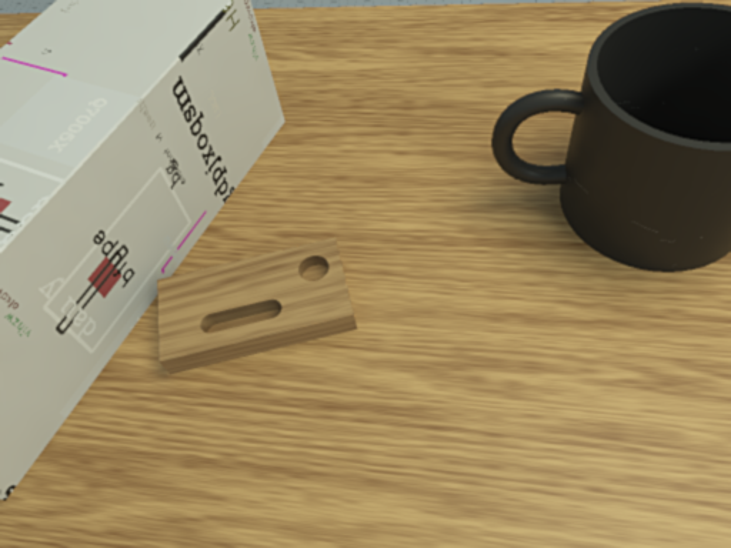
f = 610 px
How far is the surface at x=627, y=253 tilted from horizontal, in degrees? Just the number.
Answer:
89
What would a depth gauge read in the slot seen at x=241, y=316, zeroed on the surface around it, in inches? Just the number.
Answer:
0.4
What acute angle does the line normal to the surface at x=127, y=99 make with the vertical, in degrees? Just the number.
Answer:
1
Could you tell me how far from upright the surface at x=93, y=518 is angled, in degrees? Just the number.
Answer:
90
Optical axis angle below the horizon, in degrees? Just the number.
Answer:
56
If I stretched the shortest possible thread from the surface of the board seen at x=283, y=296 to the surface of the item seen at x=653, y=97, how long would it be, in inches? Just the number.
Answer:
3.4
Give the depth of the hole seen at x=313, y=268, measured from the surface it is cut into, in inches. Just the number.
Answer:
0.3
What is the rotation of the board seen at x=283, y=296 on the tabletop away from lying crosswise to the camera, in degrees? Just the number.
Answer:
12
